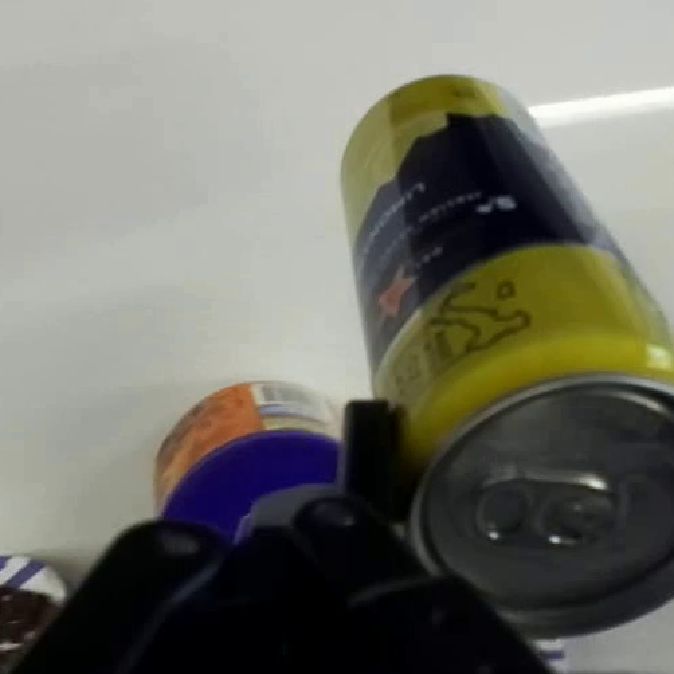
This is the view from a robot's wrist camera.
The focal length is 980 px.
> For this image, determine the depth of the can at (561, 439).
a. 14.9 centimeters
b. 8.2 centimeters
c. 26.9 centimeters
a.
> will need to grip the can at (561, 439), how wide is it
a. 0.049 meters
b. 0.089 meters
a.
